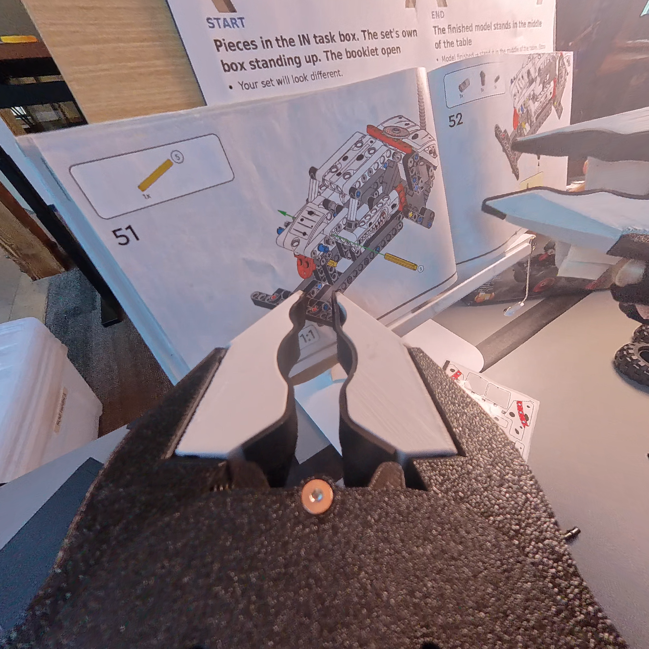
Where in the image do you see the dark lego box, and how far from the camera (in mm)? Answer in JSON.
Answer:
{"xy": [491, 291], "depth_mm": 404}

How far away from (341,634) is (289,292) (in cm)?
12.2

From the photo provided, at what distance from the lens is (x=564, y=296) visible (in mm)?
424

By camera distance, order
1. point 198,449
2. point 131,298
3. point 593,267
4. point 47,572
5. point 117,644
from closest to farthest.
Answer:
point 117,644 → point 198,449 → point 131,298 → point 593,267 → point 47,572

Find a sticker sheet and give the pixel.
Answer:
(491, 404)

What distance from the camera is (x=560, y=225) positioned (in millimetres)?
140

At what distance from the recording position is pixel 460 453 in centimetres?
6.4

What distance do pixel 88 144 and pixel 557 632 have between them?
6.63 inches

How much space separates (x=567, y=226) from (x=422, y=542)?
166mm

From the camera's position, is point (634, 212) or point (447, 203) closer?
point (634, 212)

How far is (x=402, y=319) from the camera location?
0.175m

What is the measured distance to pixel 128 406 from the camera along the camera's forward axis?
107.9 cm

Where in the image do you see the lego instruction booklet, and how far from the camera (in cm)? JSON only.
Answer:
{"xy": [210, 217], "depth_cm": 11.9}

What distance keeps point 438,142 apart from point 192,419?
0.663 ft

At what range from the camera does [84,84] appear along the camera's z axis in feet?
0.323

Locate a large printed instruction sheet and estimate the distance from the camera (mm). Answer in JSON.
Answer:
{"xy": [316, 52], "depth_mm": 131}

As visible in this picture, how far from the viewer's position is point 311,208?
0.138m

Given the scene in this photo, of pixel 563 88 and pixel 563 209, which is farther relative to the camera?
pixel 563 88

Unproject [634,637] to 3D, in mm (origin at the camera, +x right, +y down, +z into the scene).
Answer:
(212, 214, 186)

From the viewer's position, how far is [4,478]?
21.89 inches

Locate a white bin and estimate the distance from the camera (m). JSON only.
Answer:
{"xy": [35, 386], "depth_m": 0.717}

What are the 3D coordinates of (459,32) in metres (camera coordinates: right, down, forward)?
(0.084, -0.181, 0.169)
